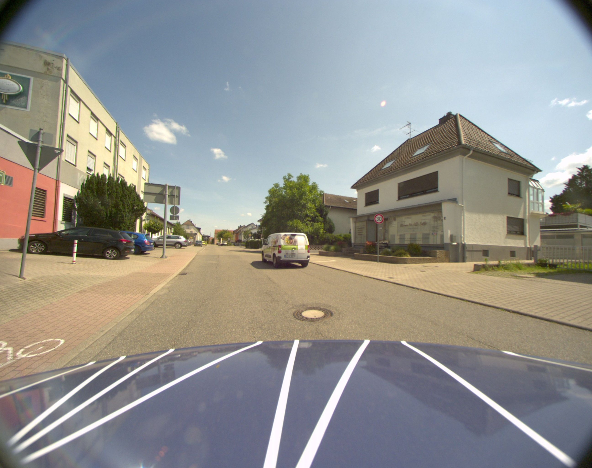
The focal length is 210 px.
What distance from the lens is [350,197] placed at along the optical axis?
3585 cm

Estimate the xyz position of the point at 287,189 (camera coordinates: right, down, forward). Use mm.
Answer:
(-1143, -5702, 25110)

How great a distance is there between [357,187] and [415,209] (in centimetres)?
768

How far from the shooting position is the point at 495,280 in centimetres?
735

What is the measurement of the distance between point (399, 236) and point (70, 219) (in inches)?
917

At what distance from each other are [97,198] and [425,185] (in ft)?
76.1

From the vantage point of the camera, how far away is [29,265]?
7580 millimetres

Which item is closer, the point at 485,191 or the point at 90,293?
the point at 90,293

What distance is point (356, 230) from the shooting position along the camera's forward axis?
21.7 m

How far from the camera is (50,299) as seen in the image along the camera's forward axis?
4.76 meters

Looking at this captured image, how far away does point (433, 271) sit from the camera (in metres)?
9.58

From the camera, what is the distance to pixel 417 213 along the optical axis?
15.5 meters

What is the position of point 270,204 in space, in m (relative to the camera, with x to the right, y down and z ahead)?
(-3.72, -4.40, 28.87)

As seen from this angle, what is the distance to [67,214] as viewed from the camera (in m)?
13.3

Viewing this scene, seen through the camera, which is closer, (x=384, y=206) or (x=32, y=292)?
(x=32, y=292)

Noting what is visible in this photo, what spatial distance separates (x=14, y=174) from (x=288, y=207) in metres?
19.1

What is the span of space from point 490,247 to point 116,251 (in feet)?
75.1

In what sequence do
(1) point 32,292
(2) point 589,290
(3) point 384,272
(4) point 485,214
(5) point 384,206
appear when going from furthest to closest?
1. (5) point 384,206
2. (4) point 485,214
3. (3) point 384,272
4. (2) point 589,290
5. (1) point 32,292

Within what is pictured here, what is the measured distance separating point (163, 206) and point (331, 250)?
13029 millimetres

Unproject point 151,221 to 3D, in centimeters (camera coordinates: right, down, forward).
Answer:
(-1959, -202, 2798)

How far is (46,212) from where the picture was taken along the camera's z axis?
11442mm

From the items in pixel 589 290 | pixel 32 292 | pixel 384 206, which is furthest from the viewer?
pixel 384 206

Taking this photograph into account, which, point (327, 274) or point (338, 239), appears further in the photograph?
point (338, 239)
